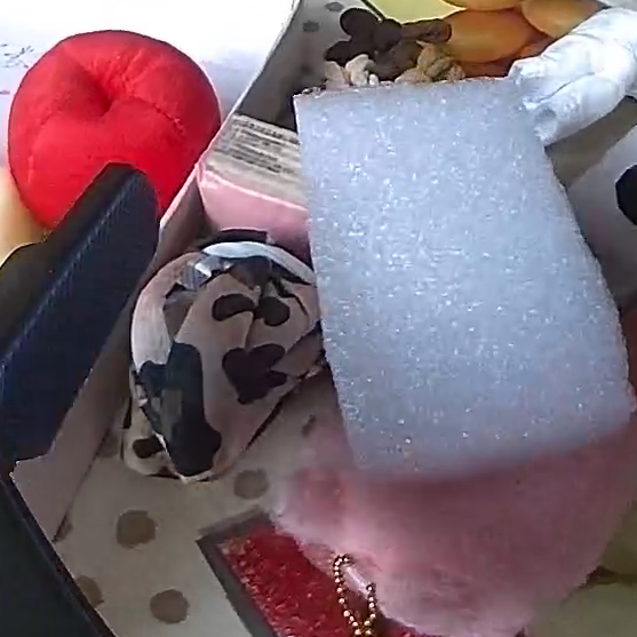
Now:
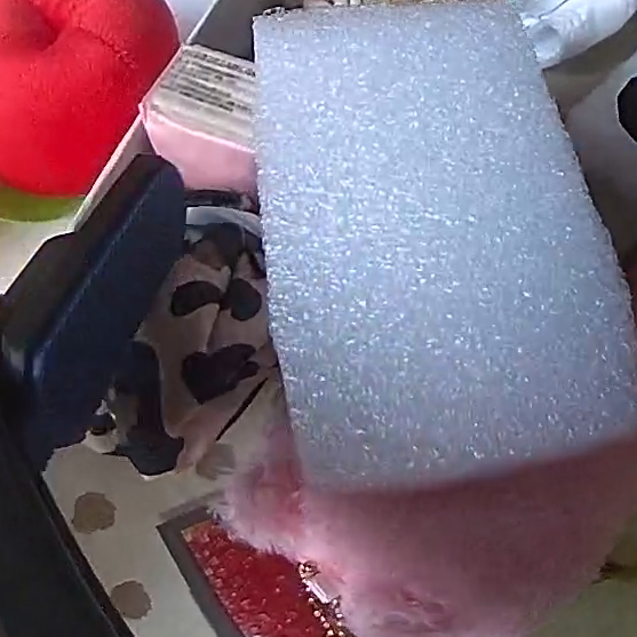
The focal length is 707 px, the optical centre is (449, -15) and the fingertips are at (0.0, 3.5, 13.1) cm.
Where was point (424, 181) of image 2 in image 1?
[446, 225]
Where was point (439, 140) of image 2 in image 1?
[457, 193]
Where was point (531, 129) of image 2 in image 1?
[532, 184]
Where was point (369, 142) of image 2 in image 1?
[400, 195]
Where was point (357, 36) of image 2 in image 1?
[384, 110]
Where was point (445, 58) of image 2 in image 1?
[459, 128]
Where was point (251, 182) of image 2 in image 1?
[296, 227]
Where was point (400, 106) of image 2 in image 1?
[424, 167]
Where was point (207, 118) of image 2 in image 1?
[257, 178]
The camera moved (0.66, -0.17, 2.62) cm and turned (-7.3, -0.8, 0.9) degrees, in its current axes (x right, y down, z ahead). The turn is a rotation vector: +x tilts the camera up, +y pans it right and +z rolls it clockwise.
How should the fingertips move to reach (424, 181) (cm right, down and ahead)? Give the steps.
Same point in image 1: (446, 225)
Lens distortion: too large to triangulate
Estimated depth ≈ 10.9 cm
Right of the camera = (x - centre x) × depth / focal length = (424 - 449) × 10.9 / 707 = -0.4 cm
Down from the camera = (y - centre y) × depth / focal length = (181 - (-15)) × 10.9 / 707 = 3.0 cm
From the fingertips = (right, down, depth) - fingertips = (-0.4, 3.0, 10.9) - (0.0, 3.5, 13.1) = (-0.4, -0.5, -2.2) cm
Between the fingers? yes
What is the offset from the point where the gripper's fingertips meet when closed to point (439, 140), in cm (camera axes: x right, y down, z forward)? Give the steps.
Same point in image 1: (457, 193)
Lens distortion: too large to triangulate
Estimated depth ≈ 11.5 cm
Right of the camera = (x - centre x) × depth / focal length = (439 - 449) × 11.5 / 707 = -0.2 cm
Down from the camera = (y - centre y) × depth / focal length = (140 - (-15)) × 11.5 / 707 = 2.5 cm
From the fingertips = (right, down, depth) - fingertips = (-0.2, 2.5, 11.5) - (0.0, 3.5, 13.1) = (-0.2, -1.0, -1.6) cm
Between the fingers? maybe
